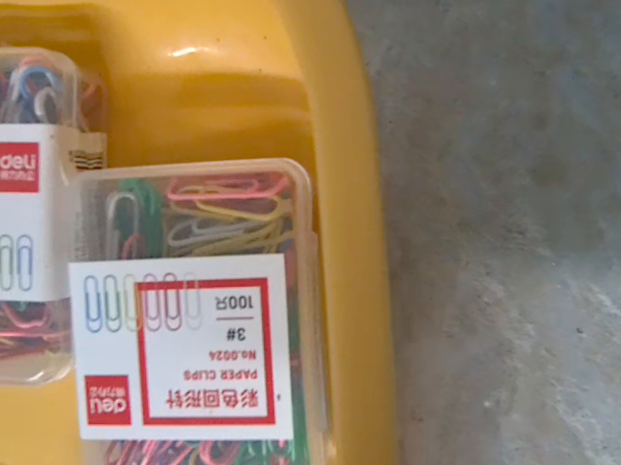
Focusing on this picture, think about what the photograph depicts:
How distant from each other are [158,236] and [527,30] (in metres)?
0.091

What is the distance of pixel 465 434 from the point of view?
0.491 ft

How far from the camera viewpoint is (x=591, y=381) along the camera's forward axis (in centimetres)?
14.2

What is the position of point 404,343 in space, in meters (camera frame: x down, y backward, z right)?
(0.024, -0.151, 0.023)

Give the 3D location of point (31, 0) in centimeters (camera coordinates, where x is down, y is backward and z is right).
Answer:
(-5.1, -15.4, -6.4)

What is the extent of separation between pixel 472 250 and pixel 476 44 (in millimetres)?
44

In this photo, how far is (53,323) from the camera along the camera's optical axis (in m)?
0.146

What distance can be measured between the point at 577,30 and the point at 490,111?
25 mm

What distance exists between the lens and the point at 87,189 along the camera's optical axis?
0.141 metres

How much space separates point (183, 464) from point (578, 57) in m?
0.119

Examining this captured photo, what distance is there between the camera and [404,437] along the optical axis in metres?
0.153

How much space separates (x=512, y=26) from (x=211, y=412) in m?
0.101

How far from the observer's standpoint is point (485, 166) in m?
0.144

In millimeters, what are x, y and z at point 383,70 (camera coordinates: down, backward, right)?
(-35, -148, 18)

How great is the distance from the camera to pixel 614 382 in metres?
0.141

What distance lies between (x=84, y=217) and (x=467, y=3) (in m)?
0.095

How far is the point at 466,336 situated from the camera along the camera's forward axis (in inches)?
5.82

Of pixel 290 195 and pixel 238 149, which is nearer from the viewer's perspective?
pixel 290 195

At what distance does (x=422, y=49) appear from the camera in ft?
0.476
